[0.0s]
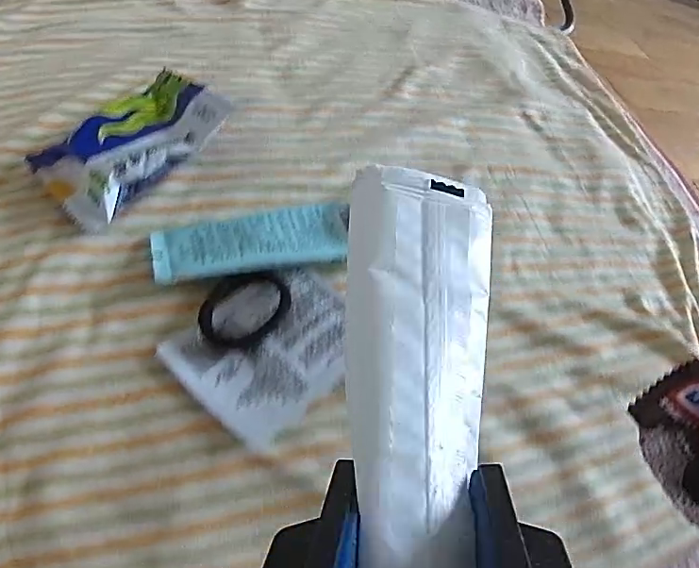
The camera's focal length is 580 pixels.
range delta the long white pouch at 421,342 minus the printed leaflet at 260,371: -10.2 cm.
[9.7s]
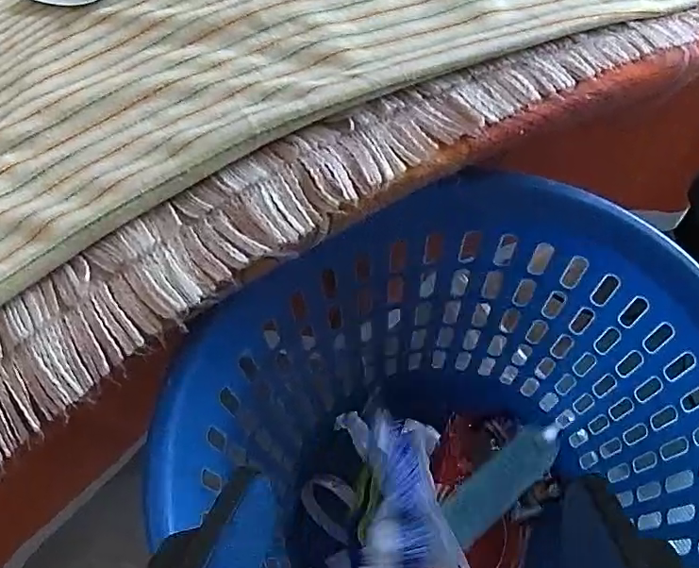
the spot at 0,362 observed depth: 14.8 cm.
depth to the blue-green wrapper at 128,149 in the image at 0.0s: 25.9 cm.
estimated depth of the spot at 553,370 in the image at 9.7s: 34.5 cm.
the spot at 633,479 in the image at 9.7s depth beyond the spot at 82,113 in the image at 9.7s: 11.3 cm.
